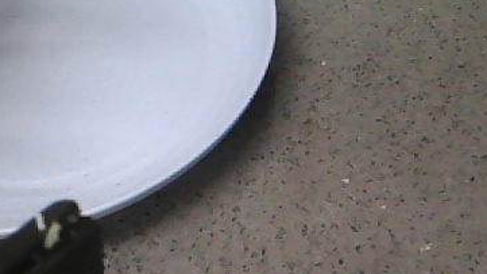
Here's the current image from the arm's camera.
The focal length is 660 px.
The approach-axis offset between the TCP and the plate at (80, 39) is 24.1 cm.
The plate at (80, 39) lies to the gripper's left.
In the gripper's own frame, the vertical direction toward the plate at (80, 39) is down.
